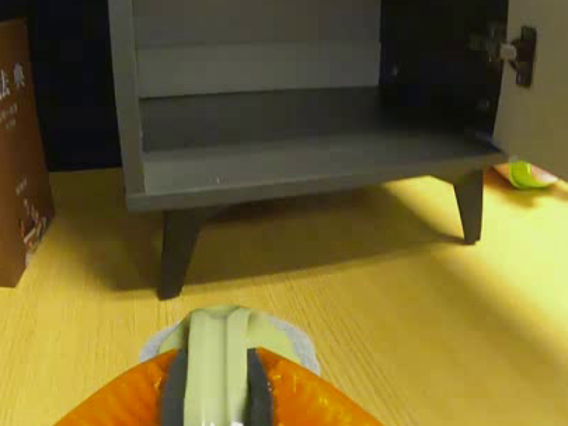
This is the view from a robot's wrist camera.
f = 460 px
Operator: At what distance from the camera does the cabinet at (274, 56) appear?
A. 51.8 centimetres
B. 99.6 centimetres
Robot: A. 51.8 centimetres
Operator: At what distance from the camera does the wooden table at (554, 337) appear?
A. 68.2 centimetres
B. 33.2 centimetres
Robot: B. 33.2 centimetres
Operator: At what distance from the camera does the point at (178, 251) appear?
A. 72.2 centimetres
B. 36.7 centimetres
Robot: B. 36.7 centimetres
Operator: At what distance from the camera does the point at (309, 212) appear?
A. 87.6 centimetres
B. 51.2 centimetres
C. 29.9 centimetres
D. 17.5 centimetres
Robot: B. 51.2 centimetres
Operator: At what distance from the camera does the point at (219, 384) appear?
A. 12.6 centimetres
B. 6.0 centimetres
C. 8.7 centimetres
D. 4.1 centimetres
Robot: A. 12.6 centimetres
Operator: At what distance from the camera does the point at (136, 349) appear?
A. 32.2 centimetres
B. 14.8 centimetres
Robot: A. 32.2 centimetres
